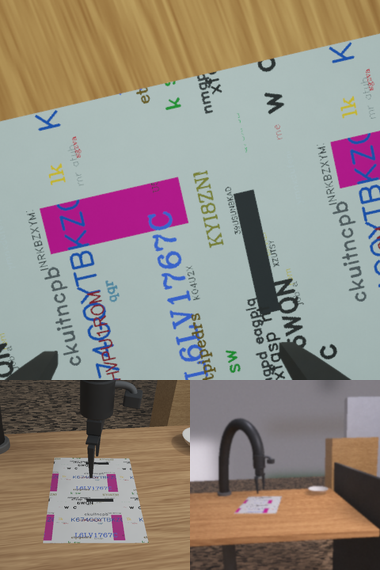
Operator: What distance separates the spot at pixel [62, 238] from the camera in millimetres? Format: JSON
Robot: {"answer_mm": 223}
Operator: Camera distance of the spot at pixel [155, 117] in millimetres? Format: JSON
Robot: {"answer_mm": 221}
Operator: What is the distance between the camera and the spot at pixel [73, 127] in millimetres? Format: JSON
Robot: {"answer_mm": 220}
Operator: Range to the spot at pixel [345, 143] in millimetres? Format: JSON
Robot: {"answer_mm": 225}
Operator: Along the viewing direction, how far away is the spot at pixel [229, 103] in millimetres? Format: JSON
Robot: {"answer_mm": 222}
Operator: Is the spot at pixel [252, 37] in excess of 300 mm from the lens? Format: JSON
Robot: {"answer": false}
